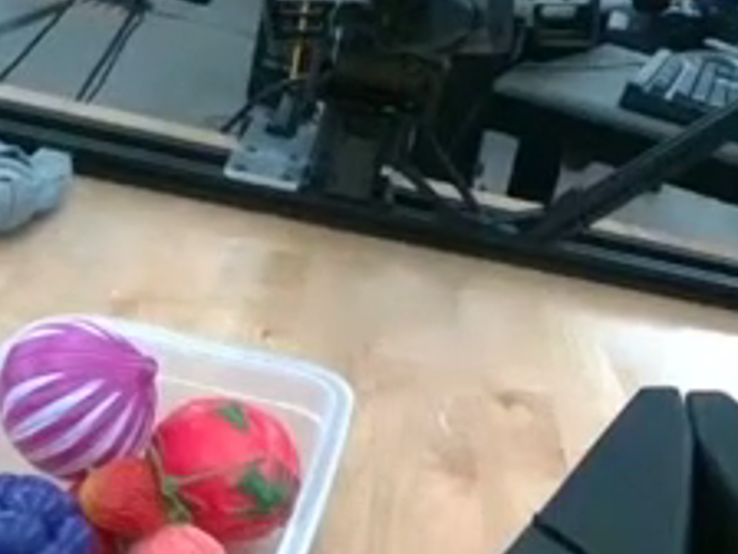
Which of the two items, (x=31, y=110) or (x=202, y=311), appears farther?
(x=31, y=110)

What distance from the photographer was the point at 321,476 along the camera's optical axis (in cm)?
38.4

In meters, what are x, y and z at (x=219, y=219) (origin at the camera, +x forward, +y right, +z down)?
(0.731, -0.093, -0.038)

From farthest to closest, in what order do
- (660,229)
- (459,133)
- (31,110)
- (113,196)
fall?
1. (459,133)
2. (660,229)
3. (31,110)
4. (113,196)

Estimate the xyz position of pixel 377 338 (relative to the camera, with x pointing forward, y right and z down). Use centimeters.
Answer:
(60.5, 0.7, 3.4)

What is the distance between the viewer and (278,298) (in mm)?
634

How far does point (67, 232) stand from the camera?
66.1cm

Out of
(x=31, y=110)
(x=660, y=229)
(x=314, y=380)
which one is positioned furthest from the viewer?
(x=660, y=229)

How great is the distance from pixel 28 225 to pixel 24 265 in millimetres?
55

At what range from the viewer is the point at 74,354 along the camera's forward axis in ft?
1.24

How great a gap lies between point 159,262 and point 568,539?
1.932 feet

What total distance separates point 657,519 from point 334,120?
69.7cm

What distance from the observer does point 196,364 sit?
1.380ft

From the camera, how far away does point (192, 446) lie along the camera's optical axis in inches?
14.99

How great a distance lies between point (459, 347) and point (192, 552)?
285mm

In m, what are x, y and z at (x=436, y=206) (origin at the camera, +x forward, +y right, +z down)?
(0.790, 0.052, -0.052)

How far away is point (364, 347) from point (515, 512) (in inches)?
6.24

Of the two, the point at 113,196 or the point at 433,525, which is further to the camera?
the point at 113,196

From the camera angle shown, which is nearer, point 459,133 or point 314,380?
point 314,380

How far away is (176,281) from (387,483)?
0.21 metres

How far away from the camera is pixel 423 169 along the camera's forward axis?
0.81m

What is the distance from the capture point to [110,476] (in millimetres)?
362

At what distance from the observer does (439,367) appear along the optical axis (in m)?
0.58
